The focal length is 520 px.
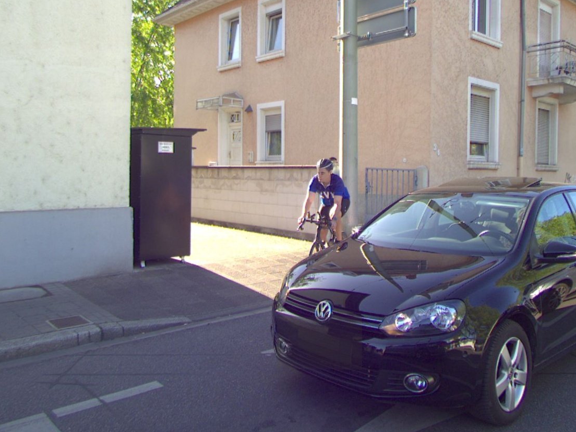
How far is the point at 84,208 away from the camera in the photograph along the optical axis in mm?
6619

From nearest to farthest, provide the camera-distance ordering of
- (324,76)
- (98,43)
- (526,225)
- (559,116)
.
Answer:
(526,225), (98,43), (324,76), (559,116)

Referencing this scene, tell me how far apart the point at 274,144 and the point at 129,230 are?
10.3m

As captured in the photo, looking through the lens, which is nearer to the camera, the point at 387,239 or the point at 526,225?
the point at 526,225

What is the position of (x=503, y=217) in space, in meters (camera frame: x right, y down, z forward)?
(2.39, 0.01, 5.94)

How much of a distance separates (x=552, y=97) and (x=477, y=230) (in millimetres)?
13731

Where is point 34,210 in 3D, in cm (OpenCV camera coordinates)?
(-312, -7, 623)

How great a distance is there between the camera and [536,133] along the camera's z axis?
1607cm

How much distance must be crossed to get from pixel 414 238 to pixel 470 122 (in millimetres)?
8986

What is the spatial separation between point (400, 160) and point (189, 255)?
6.64 metres

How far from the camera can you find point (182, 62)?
65.4 feet

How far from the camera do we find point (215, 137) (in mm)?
18532

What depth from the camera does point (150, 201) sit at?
7376 millimetres

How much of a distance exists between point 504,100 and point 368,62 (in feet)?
13.7

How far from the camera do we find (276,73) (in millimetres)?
15946

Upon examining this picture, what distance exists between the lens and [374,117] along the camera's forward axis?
526 inches

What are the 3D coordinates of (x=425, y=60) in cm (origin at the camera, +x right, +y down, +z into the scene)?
(324, -354, 1220)

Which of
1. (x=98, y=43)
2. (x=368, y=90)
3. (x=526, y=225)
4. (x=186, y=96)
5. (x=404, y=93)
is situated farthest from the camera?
(x=186, y=96)

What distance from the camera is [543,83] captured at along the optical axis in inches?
618

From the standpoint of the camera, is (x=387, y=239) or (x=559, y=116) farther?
(x=559, y=116)

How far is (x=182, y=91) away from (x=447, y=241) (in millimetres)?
16452

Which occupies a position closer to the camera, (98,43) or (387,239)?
(387,239)

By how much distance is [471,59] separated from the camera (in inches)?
520
